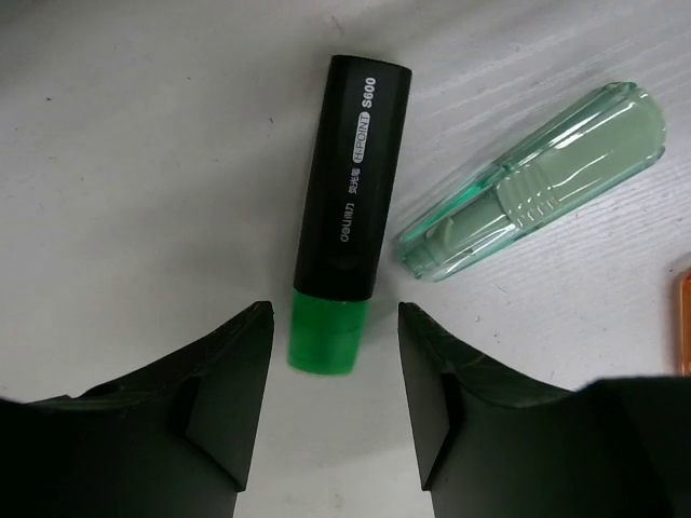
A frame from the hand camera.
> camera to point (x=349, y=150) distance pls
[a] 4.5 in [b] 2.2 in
[a] 4.5 in
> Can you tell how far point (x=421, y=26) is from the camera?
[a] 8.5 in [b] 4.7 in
[b] 4.7 in
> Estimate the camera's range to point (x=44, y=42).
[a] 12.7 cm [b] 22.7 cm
[a] 12.7 cm
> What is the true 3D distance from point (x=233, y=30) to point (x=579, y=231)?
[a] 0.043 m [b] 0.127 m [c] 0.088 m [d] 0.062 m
[b] 0.127 m
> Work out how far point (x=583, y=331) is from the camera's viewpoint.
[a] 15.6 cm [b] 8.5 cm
[a] 15.6 cm
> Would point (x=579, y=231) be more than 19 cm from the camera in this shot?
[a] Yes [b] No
[b] No
